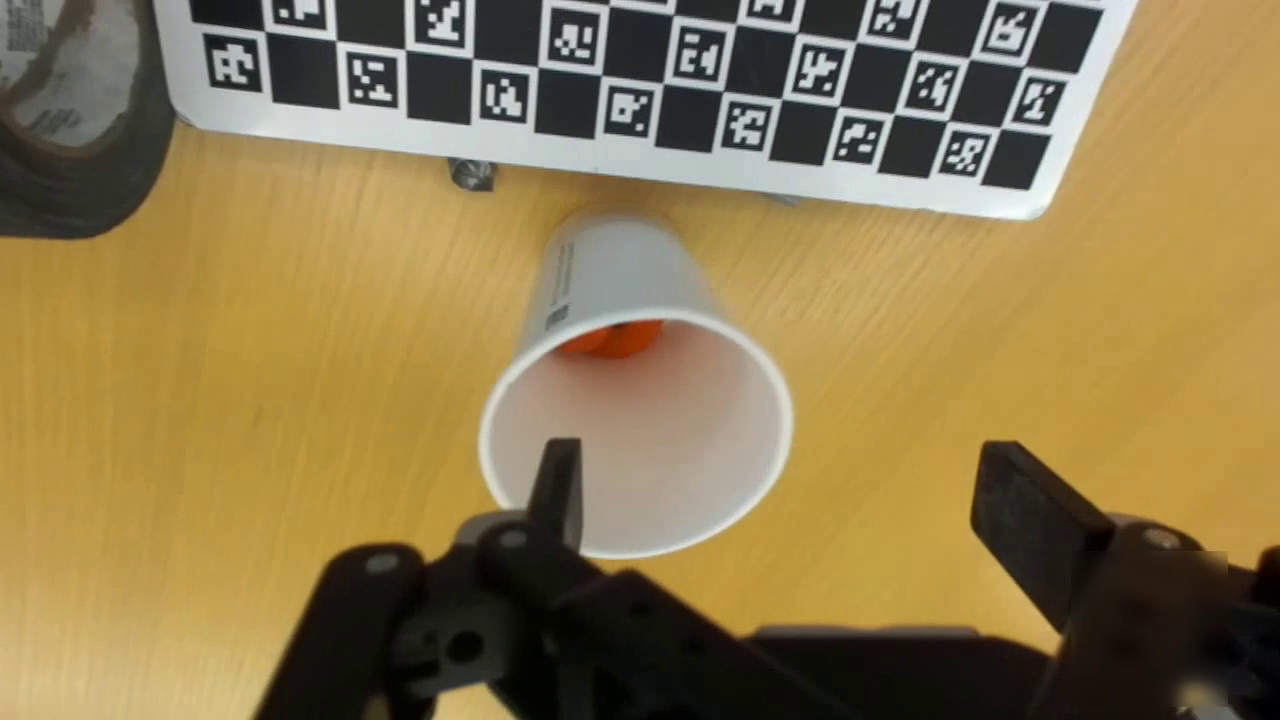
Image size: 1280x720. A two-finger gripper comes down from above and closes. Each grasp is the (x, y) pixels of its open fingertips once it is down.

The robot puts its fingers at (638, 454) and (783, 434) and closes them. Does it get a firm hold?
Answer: No

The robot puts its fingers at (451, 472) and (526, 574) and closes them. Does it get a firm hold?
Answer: No

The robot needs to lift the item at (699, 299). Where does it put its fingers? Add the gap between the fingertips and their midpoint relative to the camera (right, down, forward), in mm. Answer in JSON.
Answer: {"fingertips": [[560, 480], [762, 296]], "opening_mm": 90, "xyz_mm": [3, 9, 226]}

